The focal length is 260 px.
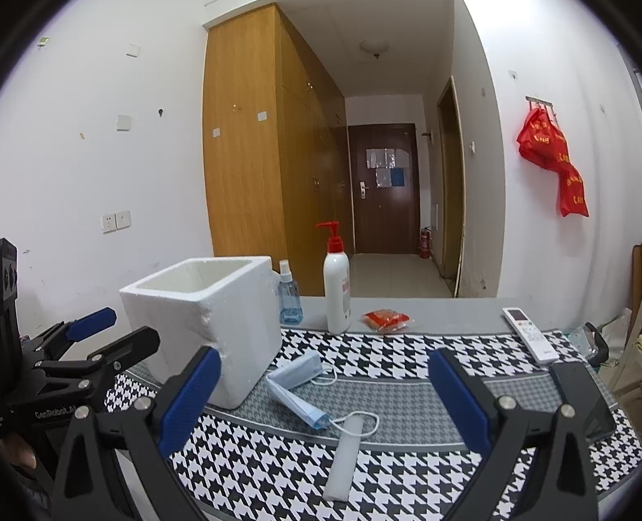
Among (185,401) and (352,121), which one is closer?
(185,401)

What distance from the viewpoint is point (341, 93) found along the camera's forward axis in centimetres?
326.2

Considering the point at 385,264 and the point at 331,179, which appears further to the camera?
the point at 385,264

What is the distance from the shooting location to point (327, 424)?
250 mm

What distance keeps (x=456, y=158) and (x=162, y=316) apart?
2853 millimetres

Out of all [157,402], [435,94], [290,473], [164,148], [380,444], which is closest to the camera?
[157,402]

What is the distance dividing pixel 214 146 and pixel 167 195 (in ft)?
1.61

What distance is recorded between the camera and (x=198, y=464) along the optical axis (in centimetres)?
18.5

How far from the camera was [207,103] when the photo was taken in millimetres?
1437

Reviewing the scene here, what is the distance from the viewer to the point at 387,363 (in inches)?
14.00

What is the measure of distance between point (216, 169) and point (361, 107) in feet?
9.50

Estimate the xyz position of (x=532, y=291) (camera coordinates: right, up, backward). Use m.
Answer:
(1.231, -0.156, -1.090)

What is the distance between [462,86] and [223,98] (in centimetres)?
174.5

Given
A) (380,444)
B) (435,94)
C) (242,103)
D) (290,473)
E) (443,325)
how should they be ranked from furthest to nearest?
(435,94), (242,103), (443,325), (380,444), (290,473)

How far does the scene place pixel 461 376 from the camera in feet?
0.25

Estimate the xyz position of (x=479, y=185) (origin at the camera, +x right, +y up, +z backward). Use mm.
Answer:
(1066, 526, -1432)

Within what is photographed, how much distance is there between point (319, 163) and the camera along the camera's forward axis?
7.290 ft

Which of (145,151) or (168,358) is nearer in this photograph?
(168,358)

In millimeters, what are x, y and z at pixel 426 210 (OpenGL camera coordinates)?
(1586, 776, -3578)

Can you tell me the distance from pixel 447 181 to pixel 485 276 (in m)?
1.44

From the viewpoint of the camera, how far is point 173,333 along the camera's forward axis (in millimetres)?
257

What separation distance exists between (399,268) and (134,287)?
317.8cm

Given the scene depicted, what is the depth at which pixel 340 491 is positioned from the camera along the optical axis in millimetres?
157
